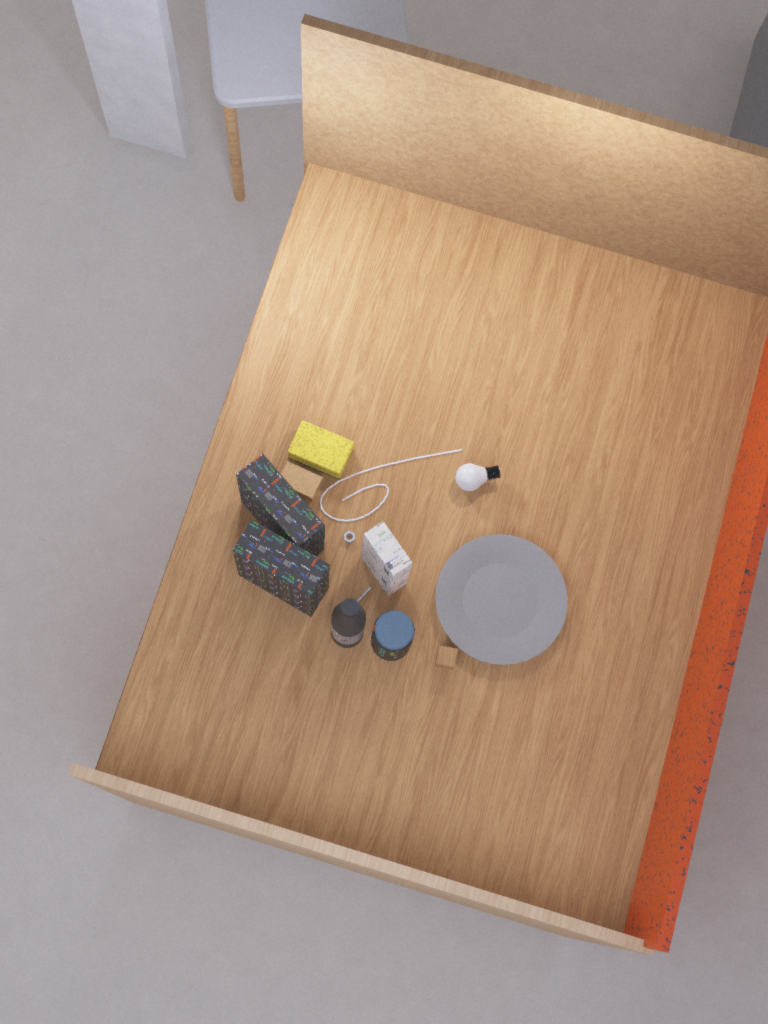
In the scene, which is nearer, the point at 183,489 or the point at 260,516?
the point at 260,516

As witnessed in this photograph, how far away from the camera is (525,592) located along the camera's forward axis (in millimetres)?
2528

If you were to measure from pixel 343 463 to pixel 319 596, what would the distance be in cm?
26.2

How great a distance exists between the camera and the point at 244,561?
2.358m

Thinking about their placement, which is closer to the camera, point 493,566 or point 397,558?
point 397,558

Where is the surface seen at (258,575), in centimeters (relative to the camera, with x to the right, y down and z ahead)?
(-21.9, 11.1, 240.6)

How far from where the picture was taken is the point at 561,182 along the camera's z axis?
99.74 inches

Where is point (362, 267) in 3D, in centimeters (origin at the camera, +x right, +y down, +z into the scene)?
(-4.2, -47.7, 268.6)

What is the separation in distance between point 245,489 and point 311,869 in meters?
1.024

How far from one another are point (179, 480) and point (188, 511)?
0.699m

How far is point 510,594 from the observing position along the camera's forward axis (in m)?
2.526

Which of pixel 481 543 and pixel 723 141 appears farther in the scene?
pixel 481 543

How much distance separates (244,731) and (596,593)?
68.9cm

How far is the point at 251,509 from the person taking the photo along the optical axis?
8.232 feet

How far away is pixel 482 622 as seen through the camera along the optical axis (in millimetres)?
2509

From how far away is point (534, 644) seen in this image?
2.493 metres

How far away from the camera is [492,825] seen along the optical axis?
2420 millimetres
